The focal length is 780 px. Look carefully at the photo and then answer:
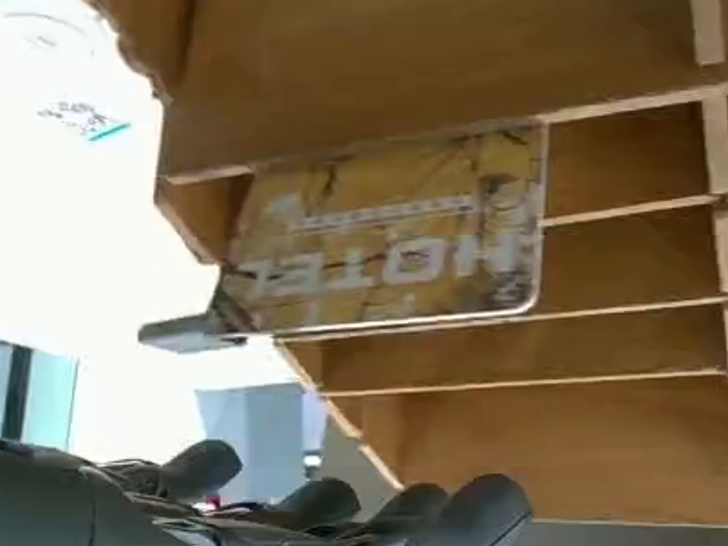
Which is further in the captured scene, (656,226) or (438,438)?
(438,438)

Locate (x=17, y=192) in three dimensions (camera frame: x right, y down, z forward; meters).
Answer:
(-0.140, -0.032, 0.310)

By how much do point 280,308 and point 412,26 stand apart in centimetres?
5.8

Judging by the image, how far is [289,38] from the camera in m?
0.153

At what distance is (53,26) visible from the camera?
0.192 meters

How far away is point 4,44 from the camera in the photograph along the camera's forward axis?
0.658 ft

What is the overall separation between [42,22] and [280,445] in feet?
5.098

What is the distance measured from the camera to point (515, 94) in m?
0.129

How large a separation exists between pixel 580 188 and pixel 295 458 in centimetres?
161.9

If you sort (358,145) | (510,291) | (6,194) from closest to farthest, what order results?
(510,291) → (358,145) → (6,194)

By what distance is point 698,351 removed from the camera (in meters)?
0.174

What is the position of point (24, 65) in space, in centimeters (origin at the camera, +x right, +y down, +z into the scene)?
(-9.2, -5.6, 21.0)

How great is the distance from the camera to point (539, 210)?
11.7 centimetres

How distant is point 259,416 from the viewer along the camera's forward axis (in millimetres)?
1650

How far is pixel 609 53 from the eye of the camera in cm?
12.5

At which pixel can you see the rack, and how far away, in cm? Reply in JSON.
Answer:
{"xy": [582, 6], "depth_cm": 12.9}

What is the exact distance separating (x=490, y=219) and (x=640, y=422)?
133 millimetres

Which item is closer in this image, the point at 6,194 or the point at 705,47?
the point at 705,47
